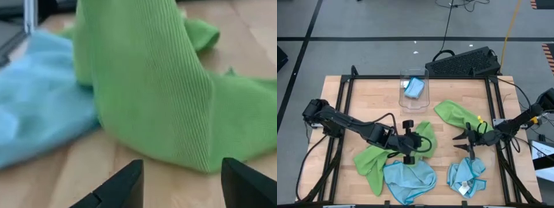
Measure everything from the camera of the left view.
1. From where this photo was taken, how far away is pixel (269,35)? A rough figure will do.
About 17in
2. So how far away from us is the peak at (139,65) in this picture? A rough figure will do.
About 8in
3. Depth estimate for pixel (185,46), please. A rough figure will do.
About 7in
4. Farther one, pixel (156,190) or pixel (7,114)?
Pixel (7,114)
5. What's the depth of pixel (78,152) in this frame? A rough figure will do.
About 10in
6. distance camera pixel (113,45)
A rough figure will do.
About 8in
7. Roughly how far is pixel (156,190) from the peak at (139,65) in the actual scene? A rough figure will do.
About 4in
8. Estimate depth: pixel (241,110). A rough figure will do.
About 9in
